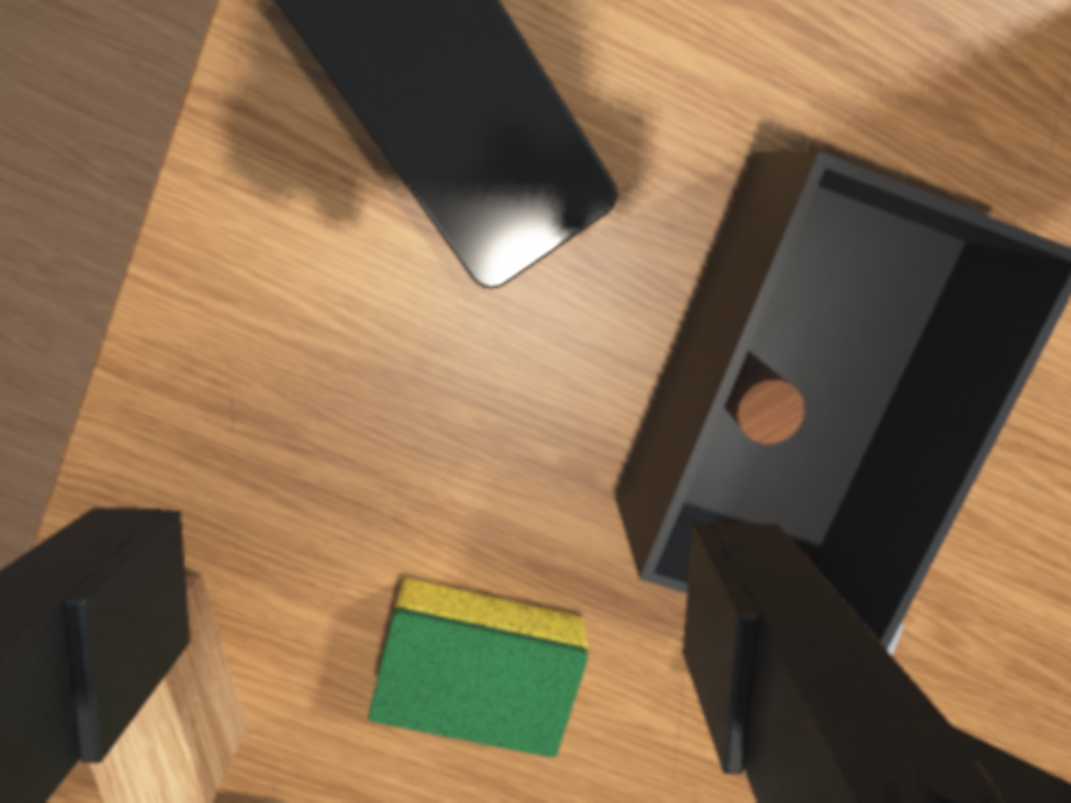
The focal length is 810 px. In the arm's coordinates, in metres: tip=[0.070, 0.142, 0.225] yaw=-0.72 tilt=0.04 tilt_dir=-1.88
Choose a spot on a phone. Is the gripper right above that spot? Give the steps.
Phone: pixel (451, 104)
Going straight down, the gripper lands at: (487, 295)
Offset right in the picture ≈ -0.014 m
Offset up in the picture ≈ 0.073 m
Picture right, in the arm's axes = (cos(yaw), sin(yaw)) = (cos(-0.72), sin(-0.72)) = (0.752, -0.659)
Picture up, in the arm's axes = (-sin(yaw), cos(yaw)) = (0.659, 0.752)
Move = offset right × picture right + offset up × picture up = -0.014 × (0.752, -0.659) + 0.073 × (0.659, 0.752) = (0.038, 0.064) m
New position = tip + move = (0.070, 0.142) + (0.038, 0.064) = (0.108, 0.206) m
Distance to move = √(0.038² + 0.064²) = 0.074 m
Lined up (within 0.02 m)? 0.074 ≥ 0.02, so no
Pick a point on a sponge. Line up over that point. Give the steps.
Sponge: pixel (480, 669)
Going straight down, the gripper lands at: (487, 295)
Offset right in the picture ≈ 0.000 m
Offset up in the picture ≈ -0.156 m
Picture right, in the arm's axes = (cos(yaw), sin(yaw)) = (cos(-0.72), sin(-0.72)) = (0.752, -0.659)
Picture up, in the arm's axes = (-sin(yaw), cos(yaw)) = (0.659, 0.752)
Move = offset right × picture right + offset up × picture up = 0.000 × (0.752, -0.659) + (-0.156) × (0.659, 0.752) = (-0.103, -0.117) m
New position = tip + move = (0.070, 0.142) + (-0.103, -0.117) = (-0.033, 0.025) m
Distance to move = √((-0.103)² + (-0.117)²) = 0.156 m
Lined up to begin with (within 0.02 m)? 0.156 ≥ 0.02, so no
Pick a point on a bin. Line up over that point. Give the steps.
Bin: pixel (867, 366)
Going straight down, the gripper lands at: (487, 295)
Offset right in the picture ≈ 0.161 m
Offset up in the picture ≈ -0.026 m
Picture right, in the arm's axes = (cos(yaw), sin(yaw)) = (cos(-0.72), sin(-0.72)) = (0.752, -0.659)
Picture up, in the arm's axes = (-sin(yaw), cos(yaw)) = (0.659, 0.752)
Move = offset right × picture right + offset up × picture up = 0.161 × (0.752, -0.659) + (-0.026) × (0.659, 0.752) = (0.104, -0.126) m
New position = tip + move = (0.070, 0.142) + (0.104, -0.126) = (0.174, 0.016) m
Distance to move = √(0.104² + (-0.126)²) = 0.163 m
Lined up to begin with (within 0.02 m)? 0.163 ≥ 0.02, so no
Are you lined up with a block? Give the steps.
Block: pixel (181, 724)
Going straight down, the gripper lands at: (487, 295)
Offset right in the picture ≈ -0.119 m
Offset up in the picture ≈ -0.168 m
Picture right, in the arm's axes = (cos(yaw), sin(yaw)) = (cos(-0.72), sin(-0.72)) = (0.752, -0.659)
Picture up, in the arm's axes = (-sin(yaw), cos(yaw)) = (0.659, 0.752)
Move = offset right × picture right + offset up × picture up = -0.119 × (0.752, -0.659) + (-0.168) × (0.659, 0.752) = (-0.200, -0.048) m
New position = tip + move = (0.070, 0.142) + (-0.200, -0.048) = (-0.130, 0.094) m
Distance to move = √((-0.200)² + (-0.048)²) = 0.206 m
Lined up (within 0.02 m)? 0.206 ≥ 0.02, so no
